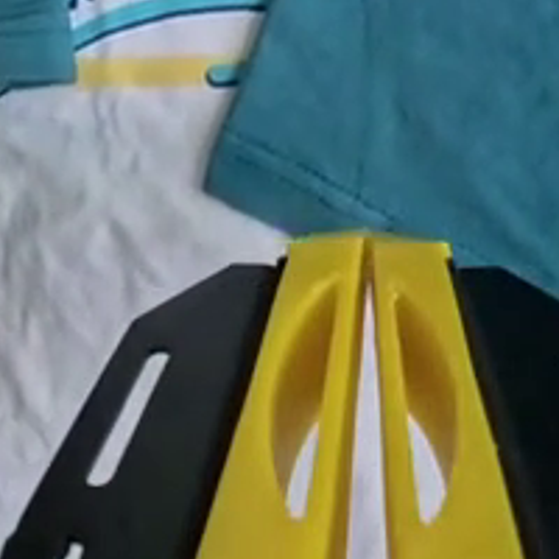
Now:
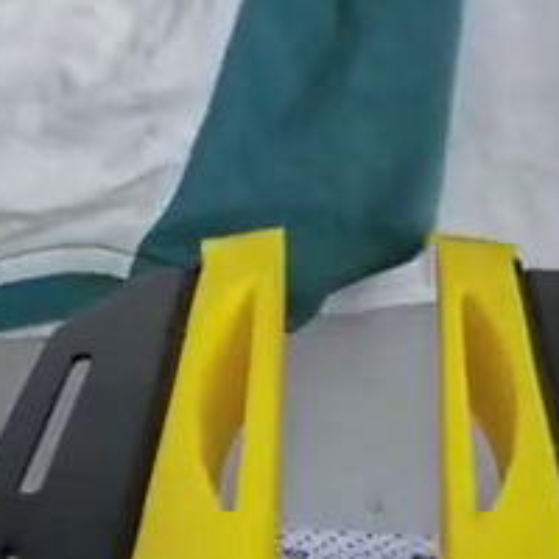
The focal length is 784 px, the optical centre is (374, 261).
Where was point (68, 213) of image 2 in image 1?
out of view
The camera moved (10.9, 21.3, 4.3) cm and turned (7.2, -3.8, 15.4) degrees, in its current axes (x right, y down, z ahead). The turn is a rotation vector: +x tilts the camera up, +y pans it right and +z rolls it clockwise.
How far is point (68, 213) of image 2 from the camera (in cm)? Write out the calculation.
In image 1: out of view, so can't triangulate
Estimated depth ≈ 26.8 cm
